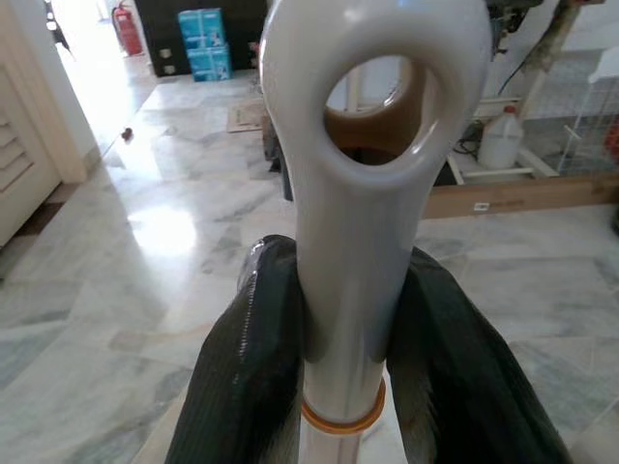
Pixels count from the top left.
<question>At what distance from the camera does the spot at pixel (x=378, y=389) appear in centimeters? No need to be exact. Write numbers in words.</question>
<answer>Ten centimetres</answer>
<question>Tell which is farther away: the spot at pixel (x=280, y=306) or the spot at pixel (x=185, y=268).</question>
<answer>The spot at pixel (x=185, y=268)</answer>
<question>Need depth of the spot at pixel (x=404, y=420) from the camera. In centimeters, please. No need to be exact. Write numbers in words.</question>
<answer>Eight centimetres</answer>
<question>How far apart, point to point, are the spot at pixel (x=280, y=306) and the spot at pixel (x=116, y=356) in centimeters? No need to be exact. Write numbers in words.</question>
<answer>One hundred one centimetres</answer>
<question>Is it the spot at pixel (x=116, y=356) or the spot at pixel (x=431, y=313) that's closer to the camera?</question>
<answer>The spot at pixel (x=431, y=313)</answer>
